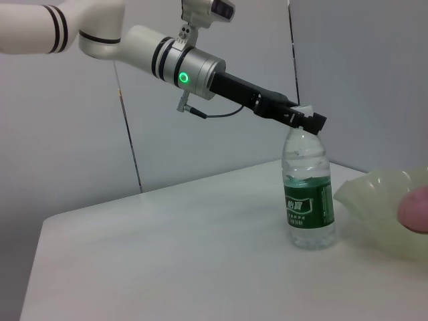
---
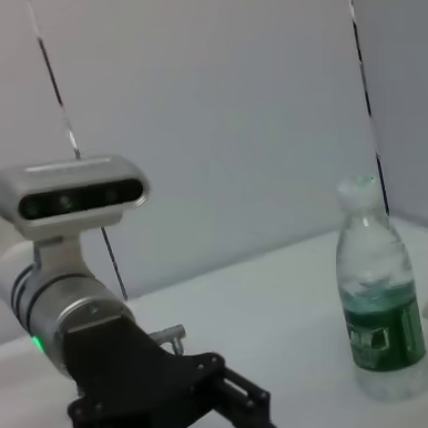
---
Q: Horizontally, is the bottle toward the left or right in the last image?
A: Right
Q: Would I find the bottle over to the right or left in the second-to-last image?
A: Right
